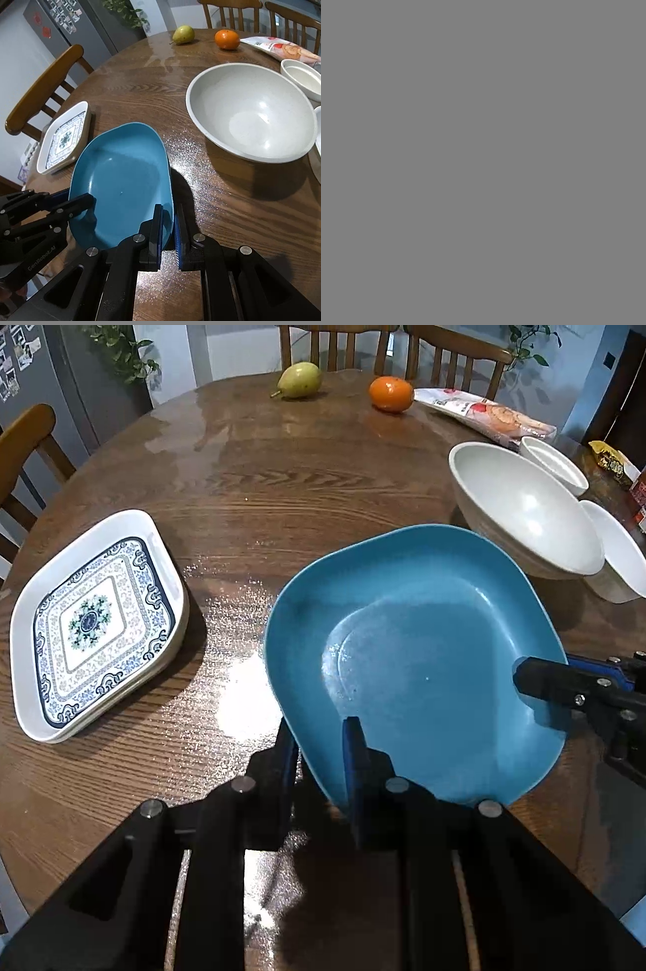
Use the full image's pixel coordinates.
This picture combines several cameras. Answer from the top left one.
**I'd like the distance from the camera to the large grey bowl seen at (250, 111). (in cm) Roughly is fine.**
17

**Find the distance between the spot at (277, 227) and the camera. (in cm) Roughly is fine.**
11

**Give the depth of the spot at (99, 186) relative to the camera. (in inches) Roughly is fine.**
7

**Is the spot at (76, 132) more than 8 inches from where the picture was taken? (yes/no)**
Yes.

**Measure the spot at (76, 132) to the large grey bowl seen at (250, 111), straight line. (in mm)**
299

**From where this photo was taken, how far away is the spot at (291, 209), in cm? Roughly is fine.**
11

